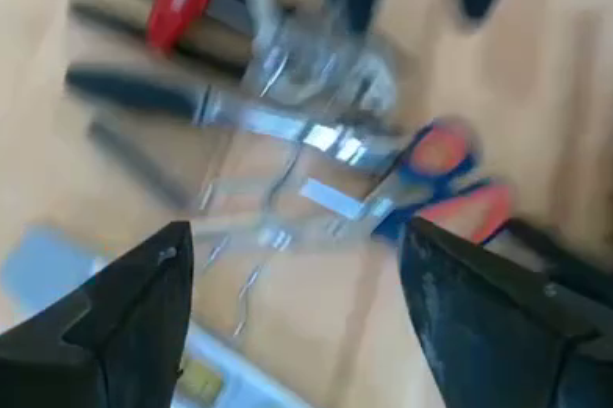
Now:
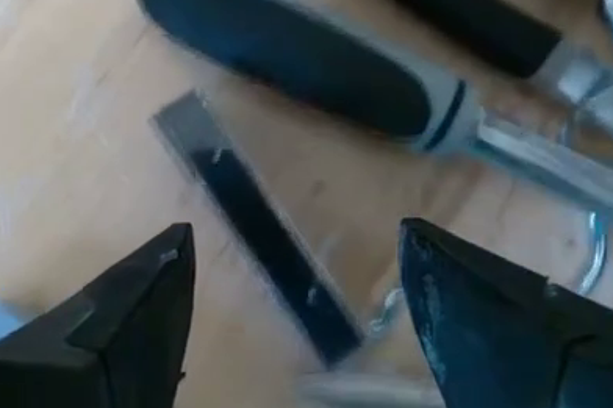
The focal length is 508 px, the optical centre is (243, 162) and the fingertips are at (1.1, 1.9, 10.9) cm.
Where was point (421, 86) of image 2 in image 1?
[190, 101]
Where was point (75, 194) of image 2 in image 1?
[59, 177]
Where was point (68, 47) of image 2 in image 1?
[38, 113]
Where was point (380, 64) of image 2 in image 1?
[172, 95]
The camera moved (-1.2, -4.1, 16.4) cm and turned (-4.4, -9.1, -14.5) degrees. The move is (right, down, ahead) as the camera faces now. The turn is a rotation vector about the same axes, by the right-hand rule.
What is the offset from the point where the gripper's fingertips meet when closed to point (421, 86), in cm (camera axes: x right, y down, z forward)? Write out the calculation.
Same point in image 1: (190, 101)
Lens distortion: small
Without the rotation = (190, 101) rotated by (4.4, 9.1, 14.5) degrees = (292, 60)
Shift in x = 292 − 421 = -129 px
Pixels from centre = 292 − 243 = 49 px
Depth = (focal length × move right − pixels from centre × move ahead) ÷ shift = (508 × (-1.2) − 49 × 16.4) ÷ (-129) = (-609.6 − 803.6) ÷ (-129) = -1413.2 ÷ (-129) = 11.0 cm
Right of the camera = (x − centre x) × depth ÷ focal length = (421 − 243) × 11.0 ÷ 508 = 3.9 cm
Down from the camera = (y − centre y) × depth ÷ focal length = (86 − 162) × 11.0 ÷ 508 = -1.6 cm
From the fingertips = (right, down, depth) − fingertips = (3.9, -1.6, 11.0) − (1.1, 1.9, 10.9) = (2.8, -3.5, 0.1) cm
If I closed now, would that point be between the fingertips? no
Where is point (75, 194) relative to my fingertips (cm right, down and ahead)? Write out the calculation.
Same point in image 1: (59, 177)
Lens distortion: small
Without the rotation = (59, 177) rotated by (4.4, 9.1, 14.5) degrees = (152, 104)
Shift in y = 104 − 194 = -90 px
Pixels from centre = 104 − 162 = -58 px
Depth = (focal length × move down − pixels from centre × move ahead) ÷ shift = (508 × (-4.1) − (-58) × 16.4) ÷ (-90) = (-2082.8 − (-951.2)) ÷ (-90) = -1131.6 ÷ (-90) = 12.6 cm
Right of the camera = (x − centre x) × depth ÷ focal length = (75 − 243) × 12.6 ÷ 508 = -4.2 cm
Down from the camera = (y − centre y) × depth ÷ focal length = (194 − 162) × 12.6 ÷ 508 = 0.8 cm
From the fingertips = (right, down, depth) − fingertips = (-4.2, 0.8, 12.6) − (1.1, 1.9, 10.9) = (-5.3, -1.1, 1.7) cm
If I closed now, would that point be between the fingertips? no
